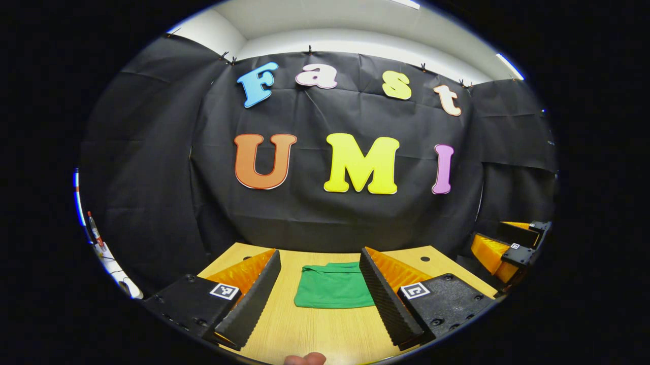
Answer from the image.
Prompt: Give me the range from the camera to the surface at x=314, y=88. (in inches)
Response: about 26.7 inches

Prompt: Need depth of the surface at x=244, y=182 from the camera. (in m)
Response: about 0.697 meters

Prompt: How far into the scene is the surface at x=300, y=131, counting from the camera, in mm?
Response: about 708 millimeters

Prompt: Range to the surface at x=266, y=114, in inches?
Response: about 27.4 inches

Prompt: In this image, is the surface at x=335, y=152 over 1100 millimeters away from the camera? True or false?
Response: false

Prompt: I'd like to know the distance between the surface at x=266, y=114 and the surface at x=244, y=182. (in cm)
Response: about 39.4 centimeters

